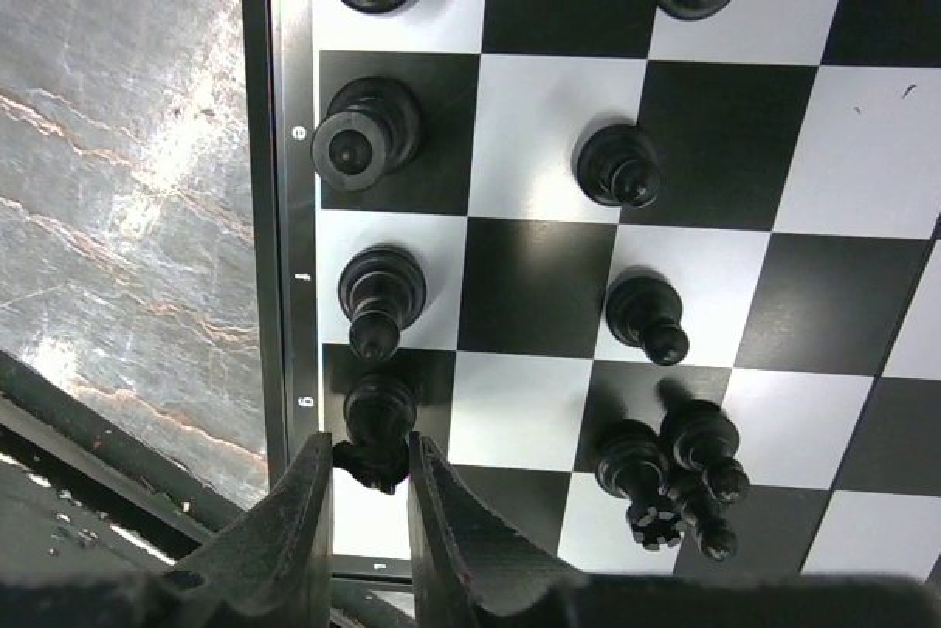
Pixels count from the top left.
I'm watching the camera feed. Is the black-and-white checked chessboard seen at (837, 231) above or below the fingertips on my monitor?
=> Above.
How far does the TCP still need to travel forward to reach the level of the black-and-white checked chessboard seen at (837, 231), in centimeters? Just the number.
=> 2.8
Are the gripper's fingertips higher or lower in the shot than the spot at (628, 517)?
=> Higher.
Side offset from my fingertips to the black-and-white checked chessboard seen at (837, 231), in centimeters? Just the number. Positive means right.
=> 9.7
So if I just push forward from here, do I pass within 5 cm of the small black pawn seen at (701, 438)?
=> No.
